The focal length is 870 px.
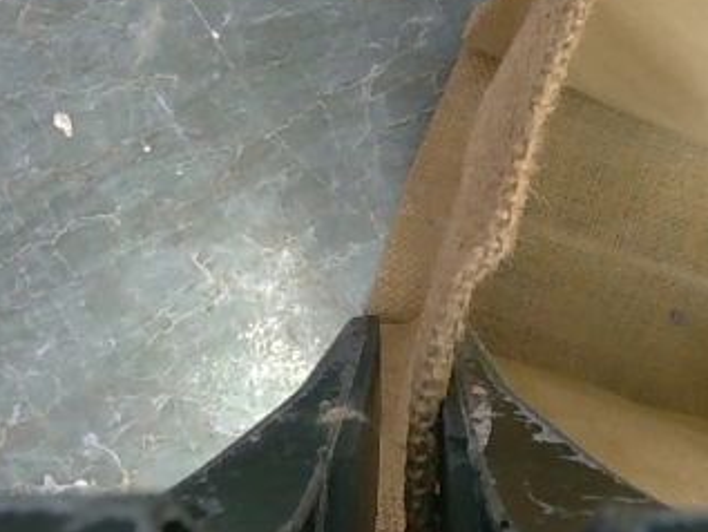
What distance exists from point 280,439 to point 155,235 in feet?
0.916

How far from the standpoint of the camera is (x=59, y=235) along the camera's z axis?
36.4 cm

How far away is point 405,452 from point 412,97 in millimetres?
256

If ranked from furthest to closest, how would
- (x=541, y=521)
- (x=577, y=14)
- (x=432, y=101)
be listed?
(x=432, y=101) > (x=577, y=14) > (x=541, y=521)

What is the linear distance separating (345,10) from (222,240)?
0.106m

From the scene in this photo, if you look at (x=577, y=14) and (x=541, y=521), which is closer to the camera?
(x=541, y=521)

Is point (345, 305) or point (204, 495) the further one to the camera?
point (345, 305)

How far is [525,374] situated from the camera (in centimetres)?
35.3

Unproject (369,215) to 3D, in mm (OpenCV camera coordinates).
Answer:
(7, -21, 357)

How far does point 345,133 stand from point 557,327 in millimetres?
118

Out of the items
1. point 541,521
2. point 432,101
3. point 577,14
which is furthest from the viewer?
point 432,101

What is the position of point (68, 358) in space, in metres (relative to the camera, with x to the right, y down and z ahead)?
(-0.117, 0.038, 0.369)

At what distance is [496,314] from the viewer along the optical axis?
1.175 feet

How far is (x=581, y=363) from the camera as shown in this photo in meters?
0.360

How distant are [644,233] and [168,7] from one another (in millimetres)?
214

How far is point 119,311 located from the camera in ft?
1.202

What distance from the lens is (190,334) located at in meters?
0.366

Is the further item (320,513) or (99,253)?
(99,253)

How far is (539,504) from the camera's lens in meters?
0.074

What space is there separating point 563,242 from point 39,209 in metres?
0.214

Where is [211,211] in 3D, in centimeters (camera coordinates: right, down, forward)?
(-5.8, -2.3, 36.0)

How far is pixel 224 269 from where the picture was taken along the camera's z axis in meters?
0.362

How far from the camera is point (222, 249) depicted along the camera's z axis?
0.362 m
